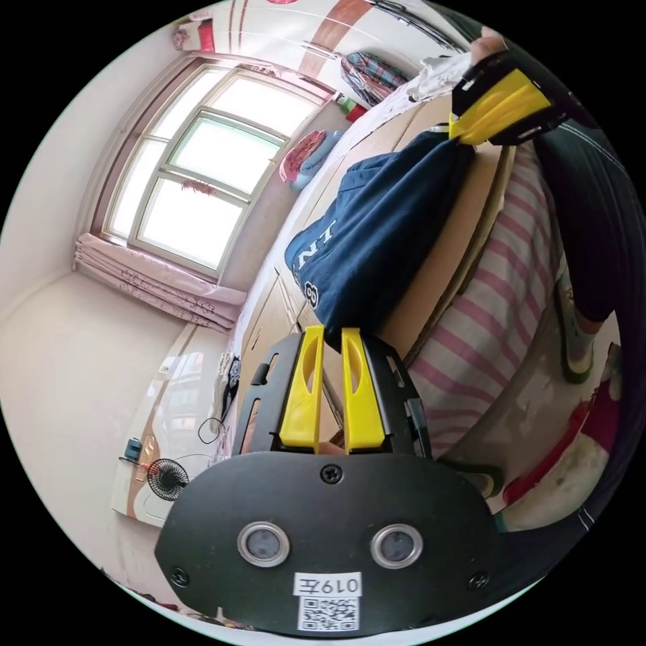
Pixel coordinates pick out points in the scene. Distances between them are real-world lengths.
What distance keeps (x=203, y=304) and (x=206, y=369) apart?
1202 mm

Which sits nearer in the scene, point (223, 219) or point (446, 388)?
point (446, 388)

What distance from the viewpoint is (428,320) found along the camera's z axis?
212mm

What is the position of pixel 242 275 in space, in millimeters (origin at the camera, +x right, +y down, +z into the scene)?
(-1417, -869, 2956)

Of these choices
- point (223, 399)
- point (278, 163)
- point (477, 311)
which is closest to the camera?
point (477, 311)

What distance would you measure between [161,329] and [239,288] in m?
1.491

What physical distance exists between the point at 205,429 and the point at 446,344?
1.865 m

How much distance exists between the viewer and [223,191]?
2.419 m

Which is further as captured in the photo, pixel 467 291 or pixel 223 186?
pixel 223 186

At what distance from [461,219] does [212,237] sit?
3638mm

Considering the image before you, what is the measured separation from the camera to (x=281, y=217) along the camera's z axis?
8.990ft

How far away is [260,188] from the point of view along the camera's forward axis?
247.6 centimetres

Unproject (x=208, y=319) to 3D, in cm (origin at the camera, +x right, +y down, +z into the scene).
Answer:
(-201.9, -11.8, 286.9)

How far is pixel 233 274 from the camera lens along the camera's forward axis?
2.899m

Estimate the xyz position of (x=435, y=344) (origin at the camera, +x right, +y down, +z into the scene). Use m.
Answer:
(0.143, 0.023, 0.224)

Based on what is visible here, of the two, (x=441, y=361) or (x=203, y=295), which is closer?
(x=441, y=361)

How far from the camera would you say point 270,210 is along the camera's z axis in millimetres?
2647

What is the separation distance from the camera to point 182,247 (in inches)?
102.37

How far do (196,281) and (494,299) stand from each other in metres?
3.448

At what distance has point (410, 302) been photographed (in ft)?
0.785

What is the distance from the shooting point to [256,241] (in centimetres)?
280.4

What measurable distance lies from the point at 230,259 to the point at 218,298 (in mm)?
678

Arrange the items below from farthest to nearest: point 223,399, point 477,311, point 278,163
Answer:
point 278,163
point 223,399
point 477,311
